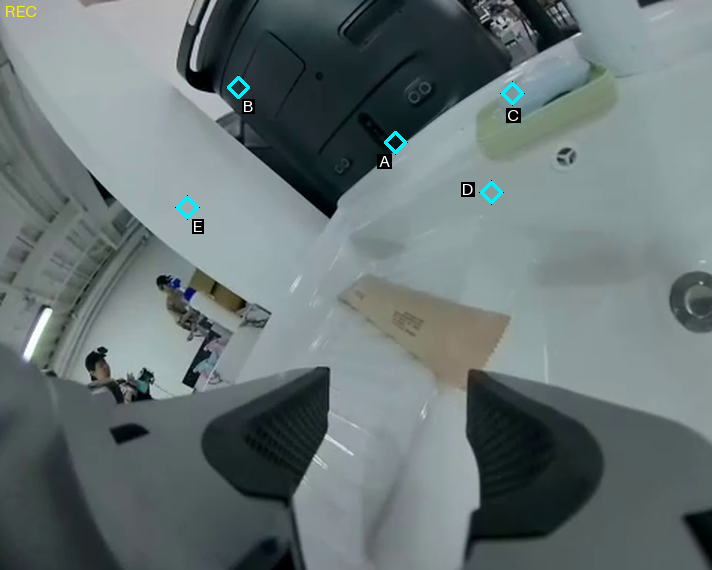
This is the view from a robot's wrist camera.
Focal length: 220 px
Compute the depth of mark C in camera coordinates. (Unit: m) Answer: 0.122 meters
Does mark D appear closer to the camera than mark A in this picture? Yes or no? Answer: Yes
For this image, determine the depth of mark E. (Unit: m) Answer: 0.404 meters
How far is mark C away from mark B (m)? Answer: 0.571 meters
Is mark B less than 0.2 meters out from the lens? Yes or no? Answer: No
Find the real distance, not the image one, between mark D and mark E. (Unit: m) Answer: 0.533 meters
